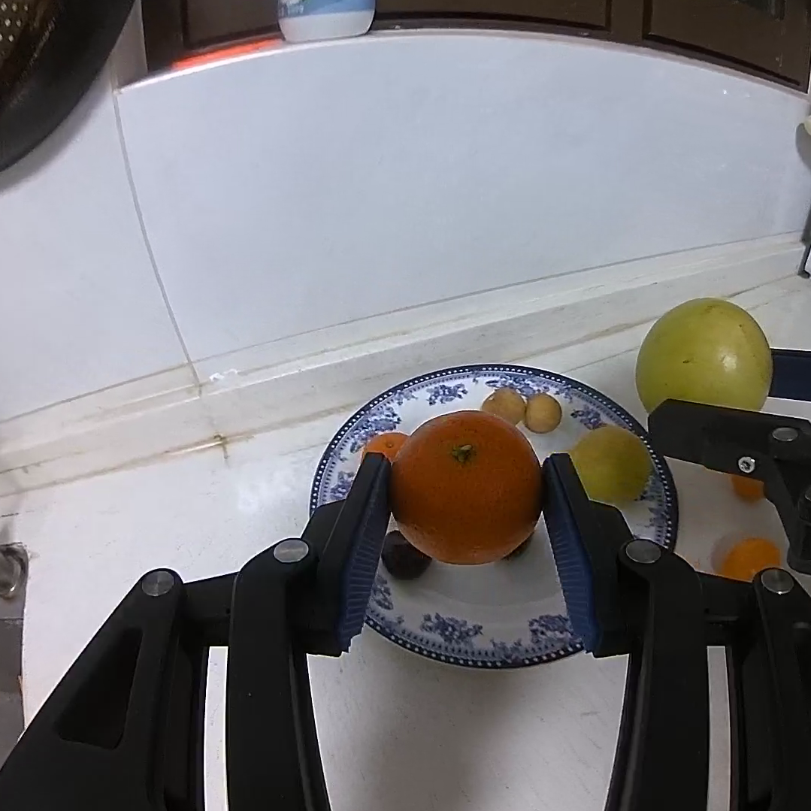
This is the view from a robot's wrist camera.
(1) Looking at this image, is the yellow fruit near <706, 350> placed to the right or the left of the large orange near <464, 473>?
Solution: right
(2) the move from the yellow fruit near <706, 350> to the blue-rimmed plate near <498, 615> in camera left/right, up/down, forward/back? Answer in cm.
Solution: 5.8 cm left, 13.4 cm down, 7.5 cm forward
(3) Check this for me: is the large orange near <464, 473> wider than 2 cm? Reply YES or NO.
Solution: YES
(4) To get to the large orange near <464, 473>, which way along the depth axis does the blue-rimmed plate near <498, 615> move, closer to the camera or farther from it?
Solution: closer
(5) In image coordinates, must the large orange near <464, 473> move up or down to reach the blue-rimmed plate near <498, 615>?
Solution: down
